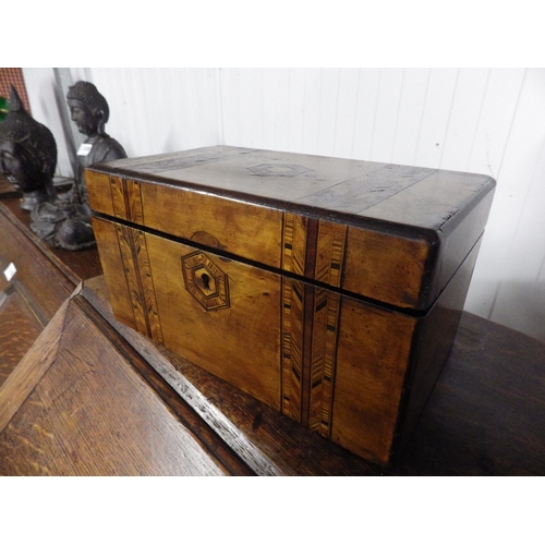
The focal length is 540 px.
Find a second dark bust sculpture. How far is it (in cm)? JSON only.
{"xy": [92, 152], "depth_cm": 77.3}
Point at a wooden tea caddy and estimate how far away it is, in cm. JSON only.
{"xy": [295, 277], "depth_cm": 32.5}
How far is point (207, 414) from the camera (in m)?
0.39
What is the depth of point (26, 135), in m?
0.79
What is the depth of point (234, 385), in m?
0.41
